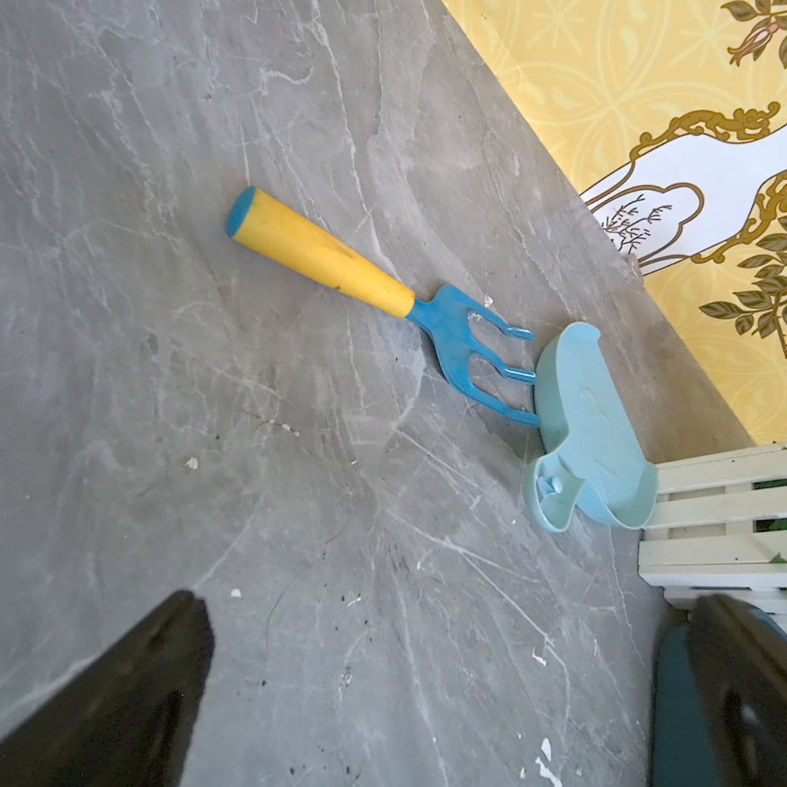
Q: In tool terms, how much left/right and up/down until the tool tip points at the yellow-handled rake at pixel (263, 226) in cm? Just the number. Count right and up as positive.
A: [-8.1, 2.5]
Q: please estimate depth for the light blue dustpan at pixel (586, 415)
(Unit: cm) Just the number.
A: 40.2
Q: What is the projected distance from the fingertips to the yellow-handled rake at pixel (263, 226) along the approach direction in cm? Just the number.
A: 16.6
Q: The gripper must shift which way to line up with the light blue dustpan at pixel (586, 415), left or right?
A: right
